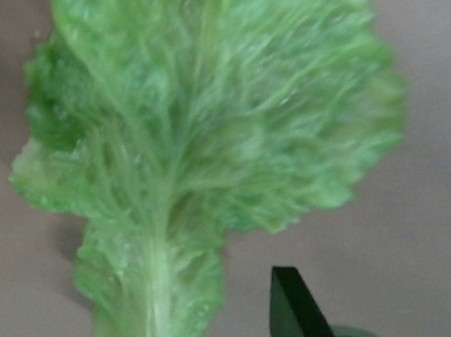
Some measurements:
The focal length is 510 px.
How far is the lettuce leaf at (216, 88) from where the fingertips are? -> Measured from the fingertips, the lettuce leaf at (216, 88) is 0.070 m away.
